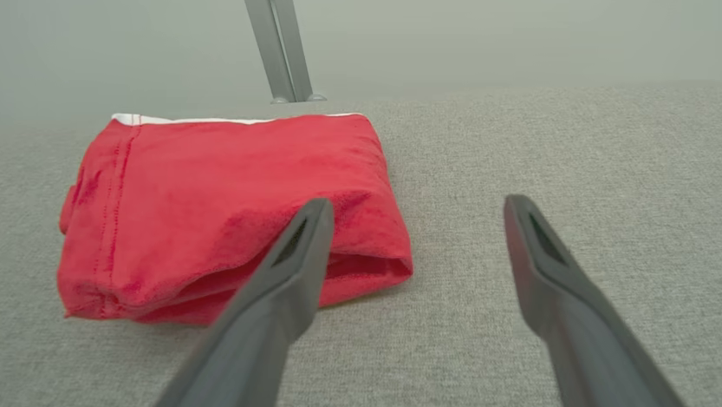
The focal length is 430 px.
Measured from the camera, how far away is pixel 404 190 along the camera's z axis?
0.283 m

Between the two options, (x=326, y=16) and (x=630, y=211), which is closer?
(x=630, y=211)

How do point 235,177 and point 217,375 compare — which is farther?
point 235,177

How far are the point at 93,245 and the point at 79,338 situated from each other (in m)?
0.068

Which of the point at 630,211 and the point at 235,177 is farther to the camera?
the point at 630,211

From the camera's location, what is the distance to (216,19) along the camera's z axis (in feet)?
2.302

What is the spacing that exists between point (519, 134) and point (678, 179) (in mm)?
112

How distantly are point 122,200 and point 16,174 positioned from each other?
249 mm

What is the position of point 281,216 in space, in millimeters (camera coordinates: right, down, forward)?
(-33, 5, 186)

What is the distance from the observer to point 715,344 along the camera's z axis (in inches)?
6.88

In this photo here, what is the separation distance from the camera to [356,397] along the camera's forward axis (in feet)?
0.605

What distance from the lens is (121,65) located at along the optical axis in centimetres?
76.5

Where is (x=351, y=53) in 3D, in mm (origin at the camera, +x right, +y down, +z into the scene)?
(-16, -254, 716)

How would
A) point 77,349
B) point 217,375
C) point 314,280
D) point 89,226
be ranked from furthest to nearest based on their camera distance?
1. point 77,349
2. point 89,226
3. point 314,280
4. point 217,375

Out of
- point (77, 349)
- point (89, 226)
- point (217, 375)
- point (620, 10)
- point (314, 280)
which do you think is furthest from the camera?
point (620, 10)

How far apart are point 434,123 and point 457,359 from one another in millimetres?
220

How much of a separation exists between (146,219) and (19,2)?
76.8cm

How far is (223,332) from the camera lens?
0.075 meters

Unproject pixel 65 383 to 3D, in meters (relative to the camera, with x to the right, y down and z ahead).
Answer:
(-0.135, 0.082, 0.210)

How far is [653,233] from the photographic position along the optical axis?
0.227 meters

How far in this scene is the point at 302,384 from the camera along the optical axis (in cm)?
19.2

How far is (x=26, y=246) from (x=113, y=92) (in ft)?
1.979

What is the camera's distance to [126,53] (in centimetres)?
75.0
